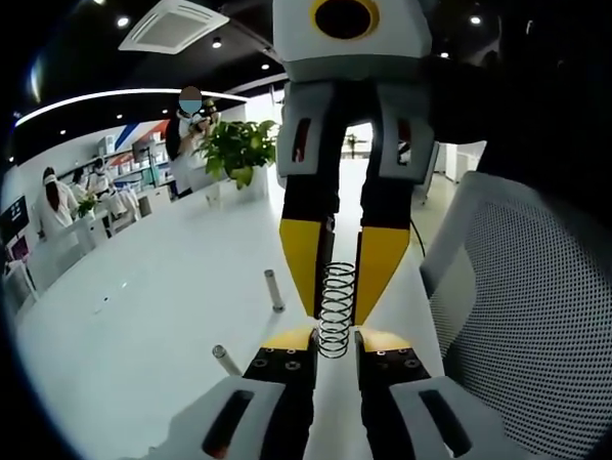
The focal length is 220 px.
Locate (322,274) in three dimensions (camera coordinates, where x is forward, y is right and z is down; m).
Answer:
(0.115, 0.009, 0.024)

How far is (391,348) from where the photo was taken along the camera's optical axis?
8.5cm

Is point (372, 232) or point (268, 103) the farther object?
point (268, 103)

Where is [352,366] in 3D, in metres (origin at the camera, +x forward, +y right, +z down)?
(0.171, 0.041, 0.128)

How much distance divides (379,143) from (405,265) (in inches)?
10.11

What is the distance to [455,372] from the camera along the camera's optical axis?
0.142 meters

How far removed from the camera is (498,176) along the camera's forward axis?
6.44 inches

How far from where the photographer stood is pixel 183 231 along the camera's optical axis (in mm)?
562

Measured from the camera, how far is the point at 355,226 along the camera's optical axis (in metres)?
0.454

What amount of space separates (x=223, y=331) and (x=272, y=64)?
489.4cm

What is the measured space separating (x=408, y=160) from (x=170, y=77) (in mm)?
4815

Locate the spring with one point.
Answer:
[336, 308]

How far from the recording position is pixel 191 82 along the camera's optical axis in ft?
10.789

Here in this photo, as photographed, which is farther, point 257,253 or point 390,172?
point 257,253

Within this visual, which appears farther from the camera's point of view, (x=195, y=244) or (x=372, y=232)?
(x=195, y=244)

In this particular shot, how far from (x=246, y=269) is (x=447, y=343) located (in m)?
0.314

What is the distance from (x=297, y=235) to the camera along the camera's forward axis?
11.7 centimetres

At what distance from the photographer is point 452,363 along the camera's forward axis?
0.153 meters
